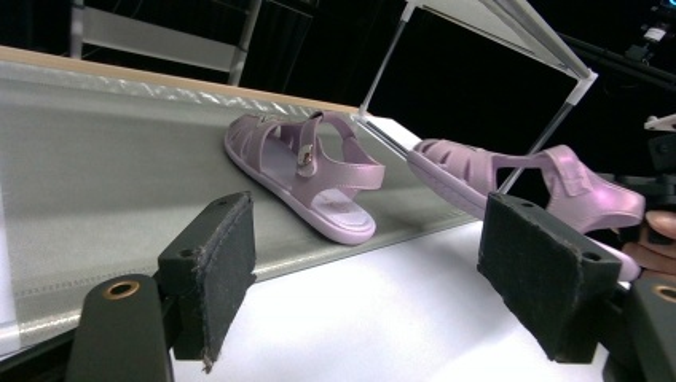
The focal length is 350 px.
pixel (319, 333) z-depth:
7.7 inches
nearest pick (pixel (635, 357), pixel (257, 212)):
pixel (635, 357)
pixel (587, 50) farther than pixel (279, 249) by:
34.2 inches
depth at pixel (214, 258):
2.9 inches
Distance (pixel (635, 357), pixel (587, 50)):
54.0 inches
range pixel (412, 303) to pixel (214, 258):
8.1 inches
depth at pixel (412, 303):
9.9 inches
